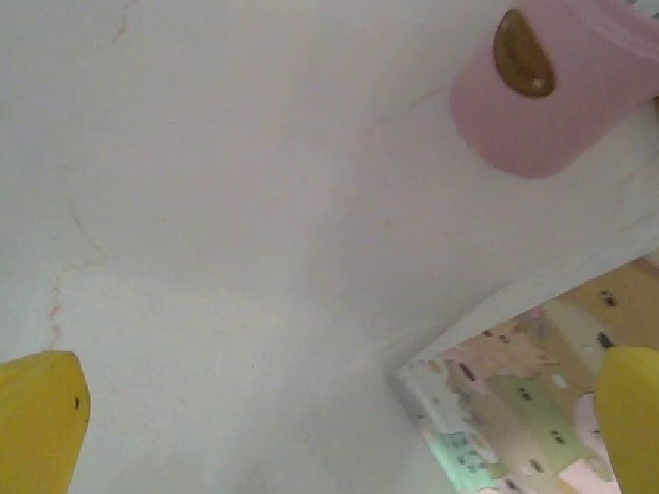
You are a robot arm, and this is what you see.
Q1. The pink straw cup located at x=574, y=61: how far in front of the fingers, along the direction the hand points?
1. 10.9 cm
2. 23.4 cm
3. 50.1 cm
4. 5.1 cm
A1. 2

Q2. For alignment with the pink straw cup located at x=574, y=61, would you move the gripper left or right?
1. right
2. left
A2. 1

